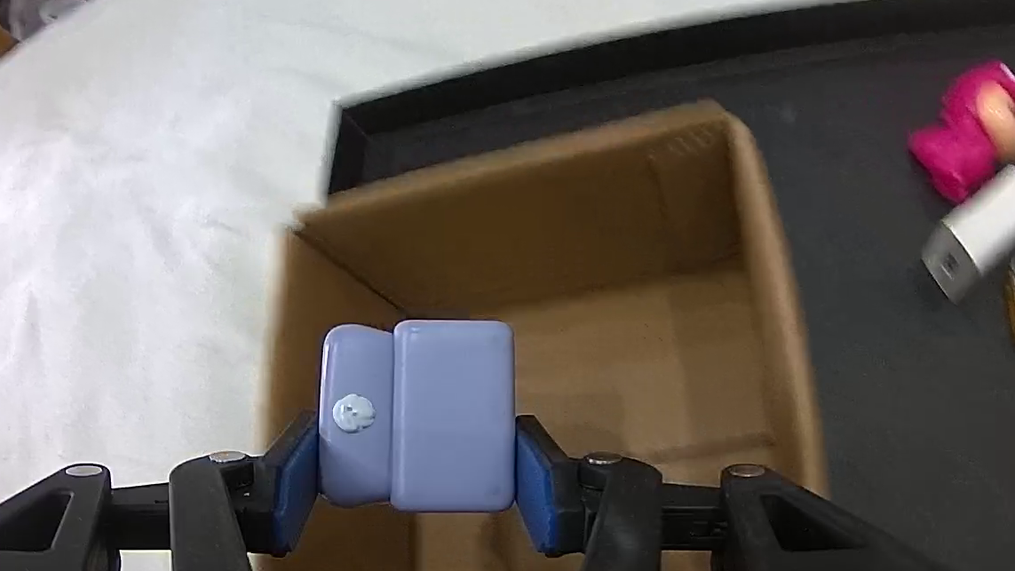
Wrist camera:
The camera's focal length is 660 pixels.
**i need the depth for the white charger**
approximately 15.9 centimeters

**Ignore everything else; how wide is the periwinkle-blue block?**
approximately 3.6 centimeters

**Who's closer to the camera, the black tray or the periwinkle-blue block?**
the periwinkle-blue block

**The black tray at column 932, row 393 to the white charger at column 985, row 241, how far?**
approximately 5.6 centimeters

